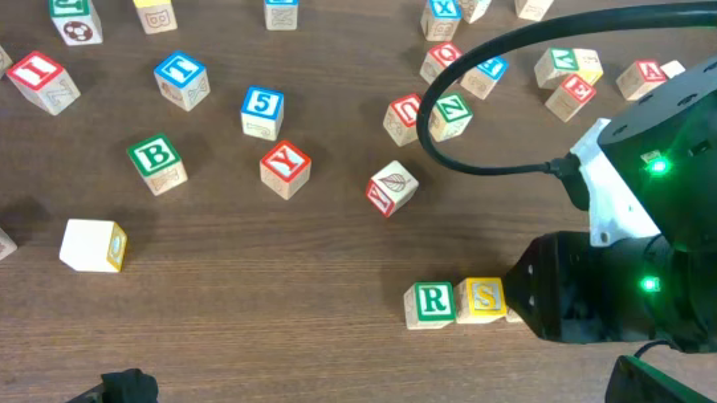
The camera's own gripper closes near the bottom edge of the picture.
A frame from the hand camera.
Robot, how far are your fingertips from the red-edged block at [284, 165]?
A: 19.6 in
B: 10.8 in
B: 10.8 in
